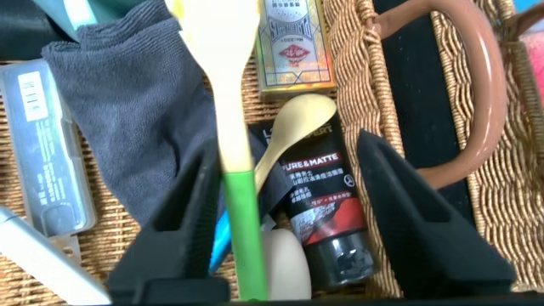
I'd like the distance from the camera to the spot at pixel x=120, y=119.
(A) 98cm (B) 52cm (C) 15cm (D) 28cm
C
Checking: how far is the spot at pixel x=404, y=113 from my camera right now?
(A) 42cm (B) 26cm
B
For this image, determine the depth of the spot at pixel x=418, y=22.
(A) 116cm (B) 57cm (C) 28cm
C
If I'm looking through this camera, how far away is the spot at pixel x=24, y=68?
(A) 11cm (B) 34cm (C) 19cm (D) 6cm
C
How far back from the lens is the spot at pixel x=353, y=142?
(A) 44cm (B) 5cm (C) 21cm (D) 10cm
C
I need to know: is the spot at pixel x=369, y=71 over 40cm from the camera?
(A) No (B) Yes
A
Quick one: depth of the spot at pixel x=374, y=72?
(A) 11cm (B) 7cm (C) 19cm
C
Calculate the distance from the spot at pixel x=404, y=113 to the spot at pixel x=353, y=142.
(A) 4cm (B) 8cm
B
